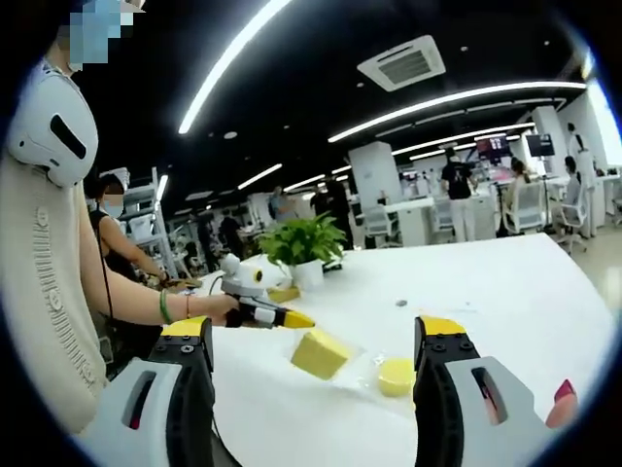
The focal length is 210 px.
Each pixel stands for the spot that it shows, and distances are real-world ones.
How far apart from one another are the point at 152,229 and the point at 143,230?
134mm

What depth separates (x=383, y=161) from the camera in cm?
553.5

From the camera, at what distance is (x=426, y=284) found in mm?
622

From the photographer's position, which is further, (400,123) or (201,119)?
(400,123)

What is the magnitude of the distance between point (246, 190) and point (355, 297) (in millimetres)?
5483

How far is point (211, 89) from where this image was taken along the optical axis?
5.223 feet

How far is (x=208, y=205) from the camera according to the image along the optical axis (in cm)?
550.3

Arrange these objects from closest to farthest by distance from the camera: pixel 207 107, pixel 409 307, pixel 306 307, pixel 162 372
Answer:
pixel 162 372 < pixel 409 307 < pixel 306 307 < pixel 207 107

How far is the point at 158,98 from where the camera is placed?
1.500 m

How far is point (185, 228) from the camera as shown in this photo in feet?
16.979

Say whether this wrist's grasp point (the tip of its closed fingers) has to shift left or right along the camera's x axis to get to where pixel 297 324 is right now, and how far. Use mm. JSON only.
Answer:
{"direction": "left", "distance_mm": 35}

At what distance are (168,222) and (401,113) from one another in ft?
21.891

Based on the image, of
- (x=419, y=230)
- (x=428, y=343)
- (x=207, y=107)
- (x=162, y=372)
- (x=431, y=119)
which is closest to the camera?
(x=162, y=372)

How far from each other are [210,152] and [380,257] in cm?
370.8

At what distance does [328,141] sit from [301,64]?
8.574 ft

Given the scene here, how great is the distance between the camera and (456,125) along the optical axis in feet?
14.730

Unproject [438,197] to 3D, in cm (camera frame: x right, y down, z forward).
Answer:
(188.5, -47.3, 263.3)

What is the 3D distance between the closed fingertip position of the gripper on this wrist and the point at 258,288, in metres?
0.271

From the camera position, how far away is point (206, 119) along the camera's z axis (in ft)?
7.851

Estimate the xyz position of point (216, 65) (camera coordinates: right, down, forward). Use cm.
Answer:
(-88.2, -150.7, 128.2)

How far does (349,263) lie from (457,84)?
371.6 centimetres

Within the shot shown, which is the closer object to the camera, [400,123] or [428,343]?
[428,343]

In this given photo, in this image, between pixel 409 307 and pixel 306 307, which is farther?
pixel 306 307

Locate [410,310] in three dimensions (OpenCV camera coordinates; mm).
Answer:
(281, 232, 509)

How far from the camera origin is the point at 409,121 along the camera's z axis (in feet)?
14.097

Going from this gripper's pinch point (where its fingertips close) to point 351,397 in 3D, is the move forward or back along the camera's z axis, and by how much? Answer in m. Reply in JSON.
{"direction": "forward", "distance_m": 0.154}

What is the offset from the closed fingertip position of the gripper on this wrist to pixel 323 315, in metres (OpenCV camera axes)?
(0.024, 0.225, 0.504)
